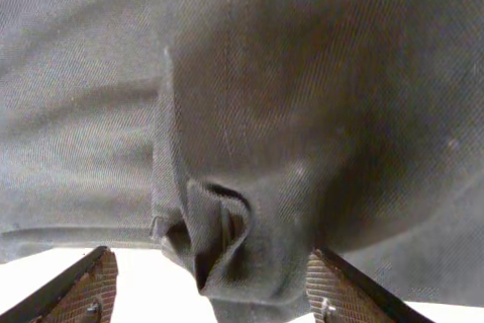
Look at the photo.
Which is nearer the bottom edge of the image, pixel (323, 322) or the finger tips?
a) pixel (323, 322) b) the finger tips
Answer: a) pixel (323, 322)
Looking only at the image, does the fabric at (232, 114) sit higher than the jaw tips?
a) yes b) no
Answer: a) yes
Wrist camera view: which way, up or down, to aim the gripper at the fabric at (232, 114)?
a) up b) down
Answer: a) up
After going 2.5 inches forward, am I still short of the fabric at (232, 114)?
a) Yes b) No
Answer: b) No
